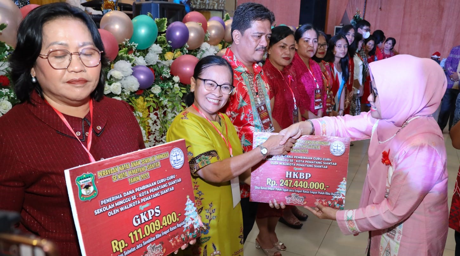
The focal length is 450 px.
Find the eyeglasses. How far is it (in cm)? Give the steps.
Pixel: (66, 58)
Edges: (40, 57), (100, 57)
Span in the image = 100 - 40 = 60 px
Physical span ≈ 14.2 cm
Depth = focal length · physical span / span in the image = 450 · 14.2 / 60 = 106.5 cm
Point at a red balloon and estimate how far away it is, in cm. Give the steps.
Pixel: (109, 44)
Edges: (104, 29), (114, 59)
Span in the image = √((114 - 104)² + (59 - 29)²) = 32 px
Physical span ≈ 13.4 cm
Depth = focal length · physical span / span in the image = 450 · 13.4 / 32 = 188.4 cm
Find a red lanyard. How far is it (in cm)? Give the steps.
Pixel: (73, 133)
Edges: (45, 101), (95, 161)
Span in the image = √((95 - 45)² + (161 - 101)²) = 78 px
Physical span ≈ 19.3 cm
Depth = focal length · physical span / span in the image = 450 · 19.3 / 78 = 111.3 cm
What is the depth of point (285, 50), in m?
2.302
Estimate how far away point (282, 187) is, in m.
1.498
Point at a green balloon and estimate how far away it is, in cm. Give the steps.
Pixel: (144, 31)
Edges: (143, 49), (144, 15)
Span in the image = √((144 - 143)² + (49 - 15)²) = 34 px
Physical span ≈ 17.1 cm
Depth = focal length · physical span / span in the image = 450 · 17.1 / 34 = 226.3 cm
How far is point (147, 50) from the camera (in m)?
2.317
